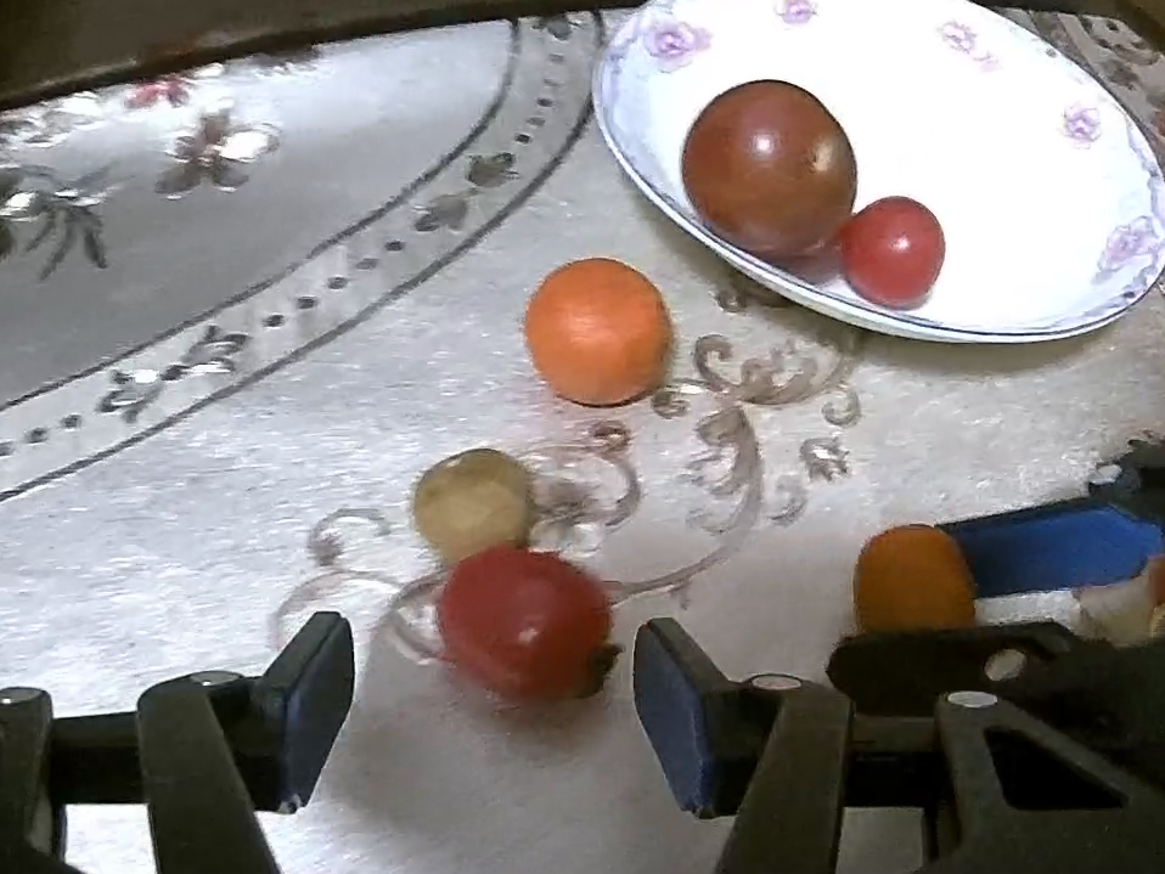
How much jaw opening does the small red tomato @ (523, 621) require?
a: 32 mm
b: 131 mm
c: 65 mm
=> a
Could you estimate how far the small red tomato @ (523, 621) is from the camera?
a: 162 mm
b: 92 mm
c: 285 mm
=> a
